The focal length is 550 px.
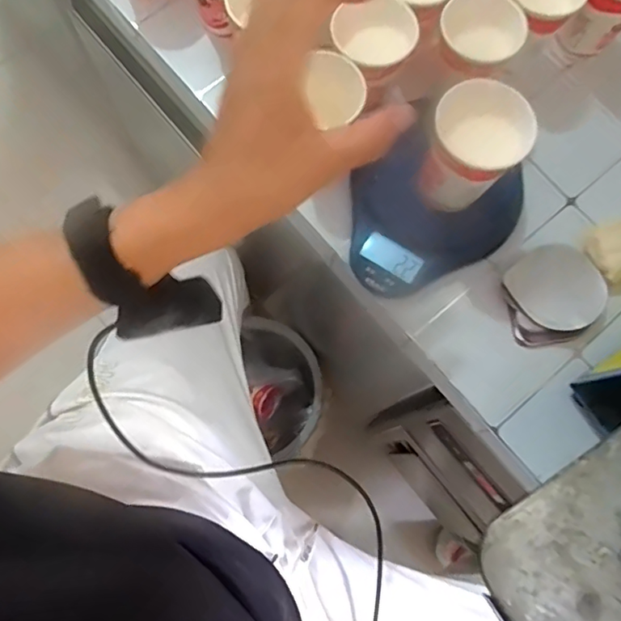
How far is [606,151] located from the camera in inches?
20.01

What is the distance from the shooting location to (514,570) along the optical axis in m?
0.293

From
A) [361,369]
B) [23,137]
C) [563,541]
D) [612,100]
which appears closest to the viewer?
[563,541]

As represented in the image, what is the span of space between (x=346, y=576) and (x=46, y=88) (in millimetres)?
1572

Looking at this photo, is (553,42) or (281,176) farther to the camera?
(553,42)

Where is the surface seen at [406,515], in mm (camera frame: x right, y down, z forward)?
(204, 436, 1162)

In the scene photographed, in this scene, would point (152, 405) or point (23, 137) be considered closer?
point (152, 405)

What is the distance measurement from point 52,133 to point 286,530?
1.551m

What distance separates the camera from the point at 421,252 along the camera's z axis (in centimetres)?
46.5

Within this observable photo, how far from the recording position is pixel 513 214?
46.8 centimetres

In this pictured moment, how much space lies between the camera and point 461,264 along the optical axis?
46.3 centimetres

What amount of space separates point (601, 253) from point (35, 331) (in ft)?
1.459

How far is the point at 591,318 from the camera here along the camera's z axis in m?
0.445

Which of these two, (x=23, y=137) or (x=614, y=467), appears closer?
(x=614, y=467)

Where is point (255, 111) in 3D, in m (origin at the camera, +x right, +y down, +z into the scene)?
(-0.028, -0.101, 0.276)

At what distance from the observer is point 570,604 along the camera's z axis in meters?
0.289

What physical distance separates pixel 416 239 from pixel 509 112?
0.416 feet

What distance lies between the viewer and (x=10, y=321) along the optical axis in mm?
327

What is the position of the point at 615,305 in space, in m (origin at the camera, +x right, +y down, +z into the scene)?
(0.264, -0.005, 0.472)

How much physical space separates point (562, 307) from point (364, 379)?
1.707 ft

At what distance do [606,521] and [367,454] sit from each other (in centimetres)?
71.8

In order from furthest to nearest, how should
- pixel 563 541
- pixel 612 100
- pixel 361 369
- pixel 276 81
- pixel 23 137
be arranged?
pixel 23 137
pixel 361 369
pixel 612 100
pixel 563 541
pixel 276 81

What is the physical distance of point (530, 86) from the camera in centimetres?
52.5
